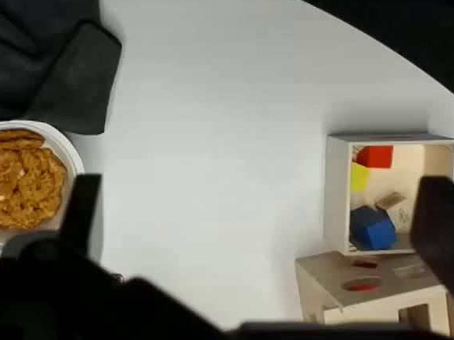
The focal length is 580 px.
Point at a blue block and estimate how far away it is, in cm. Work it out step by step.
Pixel: (372, 229)
Edges: (373, 209), (373, 249)
Span in pixels = 249 - 209 = 40 px
Physical span ≈ 4.9 cm
Depth = focal length · physical span / span in pixels = 580 · 4.9 / 40 = 71.0 cm
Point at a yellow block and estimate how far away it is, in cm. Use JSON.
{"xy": [358, 172], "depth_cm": 70.3}
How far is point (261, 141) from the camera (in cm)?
70.1
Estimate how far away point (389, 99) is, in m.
0.708
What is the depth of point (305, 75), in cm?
69.6
